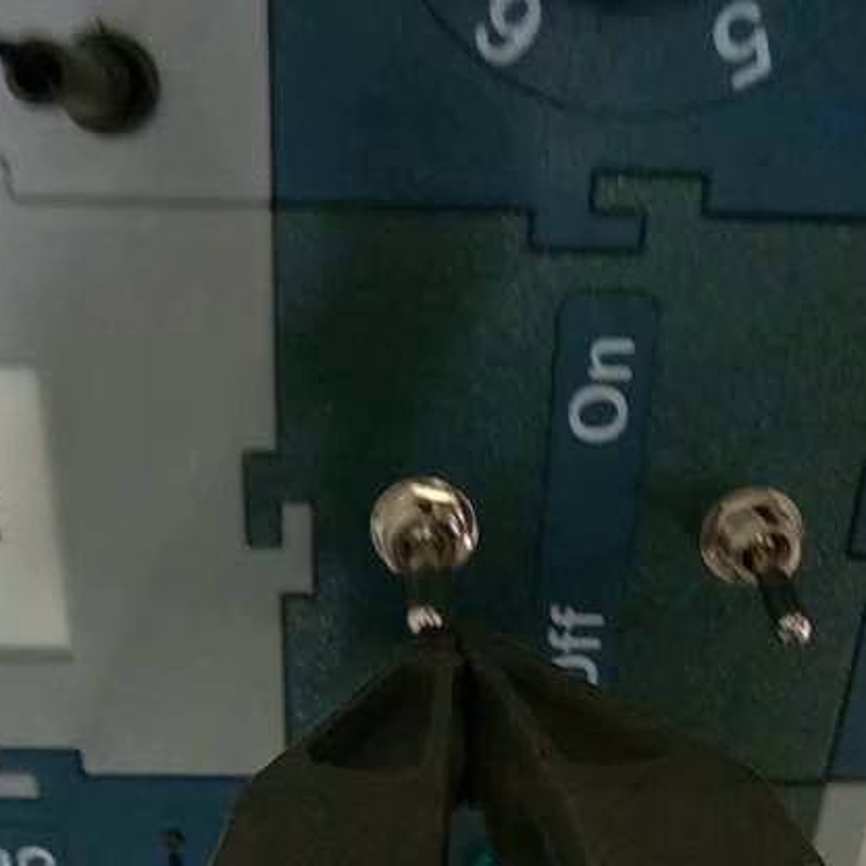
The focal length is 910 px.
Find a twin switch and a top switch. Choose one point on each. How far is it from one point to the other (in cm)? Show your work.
Twin switch: at (750, 542), depth ≈ 14.5 cm
Top switch: at (423, 529), depth ≈ 14.8 cm
Offset across the image ≈ 5.3 cm
Depth offset = 14.8 − 14.5 = 0.3 cm
Straight-line distance = √(offset across the image² + depth offset²) = √(5.3² + 0.3²) = 5.3 cm
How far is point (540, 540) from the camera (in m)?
0.150
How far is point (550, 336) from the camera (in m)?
0.139
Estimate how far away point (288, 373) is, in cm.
14.0
